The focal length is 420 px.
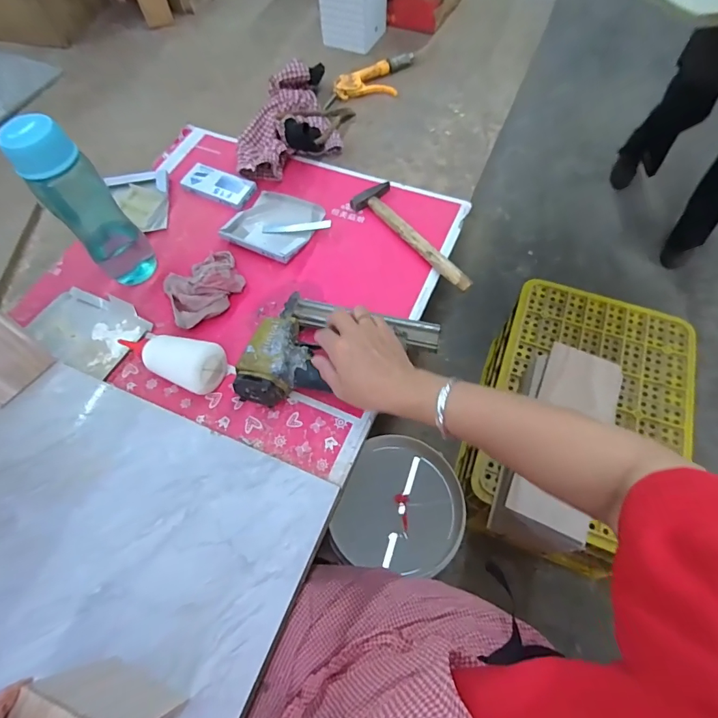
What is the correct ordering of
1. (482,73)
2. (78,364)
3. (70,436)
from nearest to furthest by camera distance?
1. (70,436)
2. (78,364)
3. (482,73)

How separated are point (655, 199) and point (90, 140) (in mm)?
1778

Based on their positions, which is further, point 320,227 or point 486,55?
point 486,55

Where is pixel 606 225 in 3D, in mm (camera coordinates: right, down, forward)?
(930, -501, 1578)

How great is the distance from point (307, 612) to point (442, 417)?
298 mm

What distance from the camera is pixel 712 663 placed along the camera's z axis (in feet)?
0.534

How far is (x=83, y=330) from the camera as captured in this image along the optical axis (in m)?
0.612

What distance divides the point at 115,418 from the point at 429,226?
0.529 m

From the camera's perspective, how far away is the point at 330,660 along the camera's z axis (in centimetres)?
45.4

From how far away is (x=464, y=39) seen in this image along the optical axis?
3.131 feet

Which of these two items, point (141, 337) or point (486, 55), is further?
point (486, 55)

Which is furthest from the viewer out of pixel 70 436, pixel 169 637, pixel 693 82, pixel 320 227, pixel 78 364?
pixel 693 82

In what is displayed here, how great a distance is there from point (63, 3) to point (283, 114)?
2.187ft

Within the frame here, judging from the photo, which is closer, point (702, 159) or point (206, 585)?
point (206, 585)

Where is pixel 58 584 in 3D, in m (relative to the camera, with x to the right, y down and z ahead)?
(-0.320, 0.241, 0.447)

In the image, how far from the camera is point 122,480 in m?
0.489

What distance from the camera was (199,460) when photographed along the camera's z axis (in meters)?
0.497

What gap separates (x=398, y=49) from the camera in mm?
951

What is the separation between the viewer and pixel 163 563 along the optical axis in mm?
451

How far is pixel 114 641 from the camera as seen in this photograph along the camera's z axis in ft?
1.366

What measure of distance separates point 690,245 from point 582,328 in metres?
0.725

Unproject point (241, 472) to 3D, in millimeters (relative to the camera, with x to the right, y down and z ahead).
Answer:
(-137, 132, 489)

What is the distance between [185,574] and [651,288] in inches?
64.38
